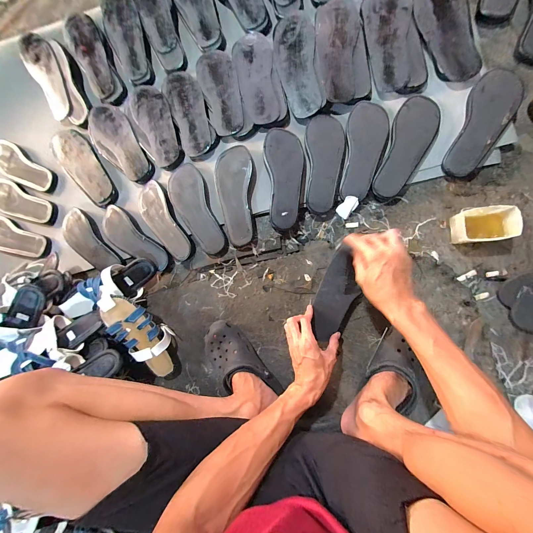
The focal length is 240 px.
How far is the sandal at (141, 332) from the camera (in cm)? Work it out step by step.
Edges: (101, 308), (172, 372)
True size ≈ 23.4 cm
Apparent size = √((172 - 101)² + (372 - 308)²) = 96 px
Depth = focal length × true size / apparent size = 240 × 23.4 / 96 = 58.5 cm
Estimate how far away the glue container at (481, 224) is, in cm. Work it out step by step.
Edges: (449, 227), (523, 220)
True size ≈ 15.6 cm
Apparent size = √((523 - 449)² + (227 - 220)²) = 74 px
Depth = focal length × true size / apparent size = 240 × 15.6 / 74 = 50.6 cm
